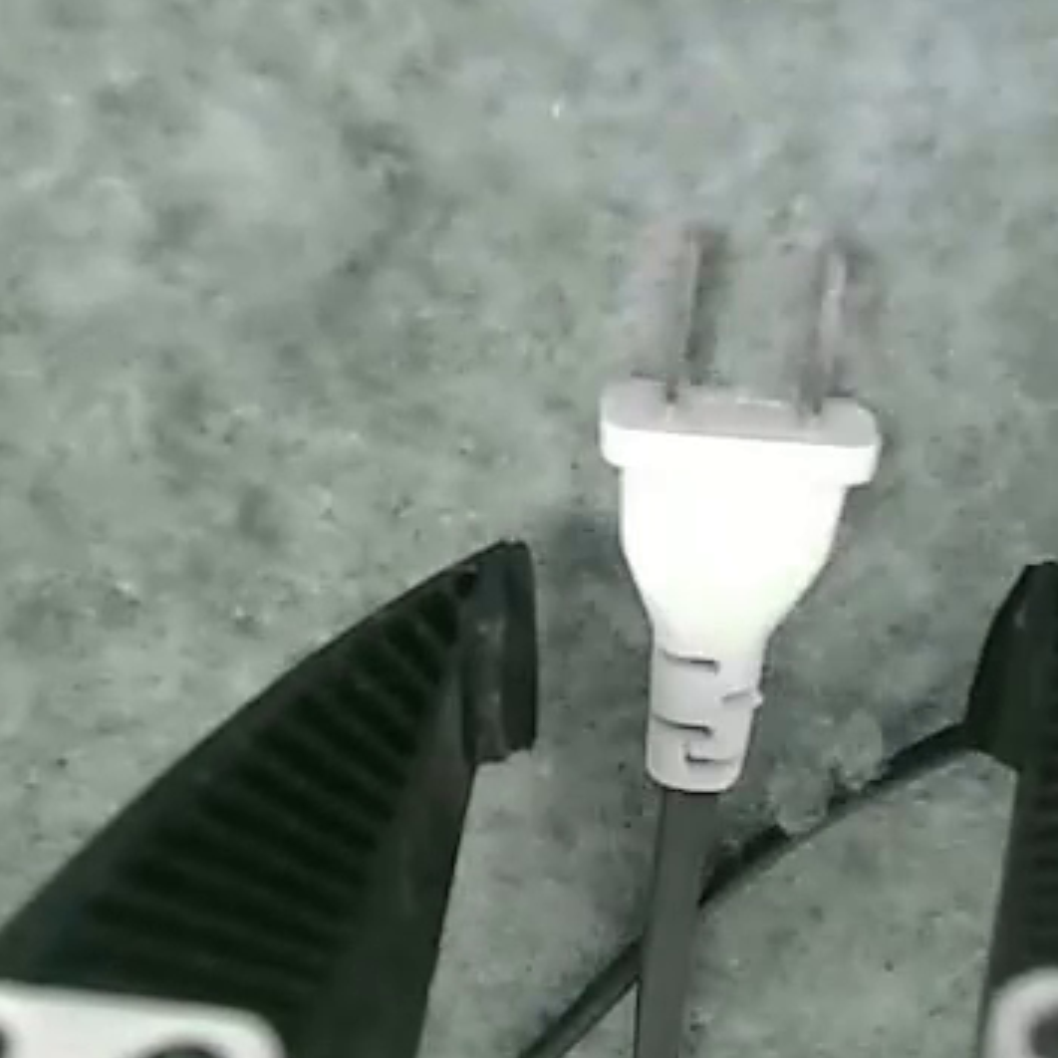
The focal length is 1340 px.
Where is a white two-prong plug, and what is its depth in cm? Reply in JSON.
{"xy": [733, 479], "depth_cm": 11.8}
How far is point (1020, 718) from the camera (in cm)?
11.0
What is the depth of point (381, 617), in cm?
11.5
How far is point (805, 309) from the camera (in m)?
0.124
